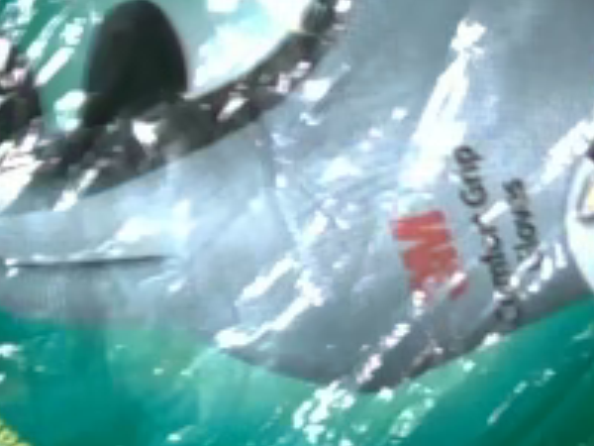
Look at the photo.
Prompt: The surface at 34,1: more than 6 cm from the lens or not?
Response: Yep.

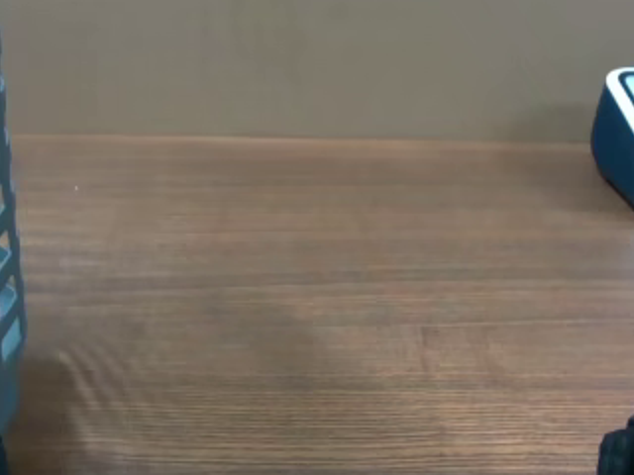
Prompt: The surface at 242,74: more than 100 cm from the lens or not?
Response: Nope.

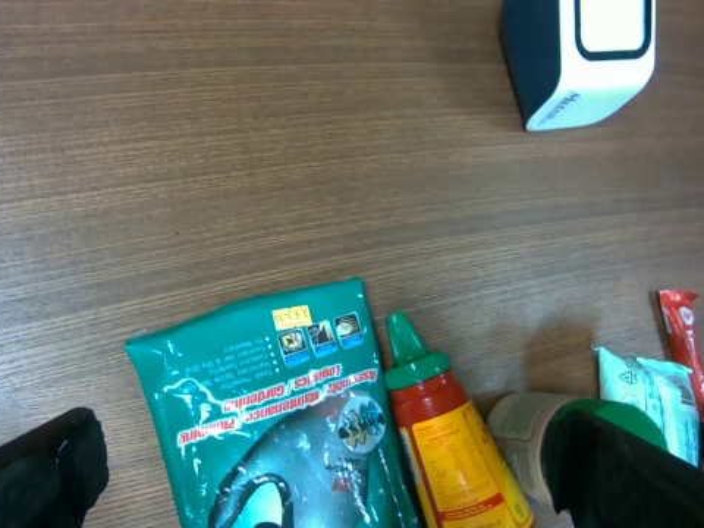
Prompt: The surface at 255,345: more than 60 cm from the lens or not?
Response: Nope.

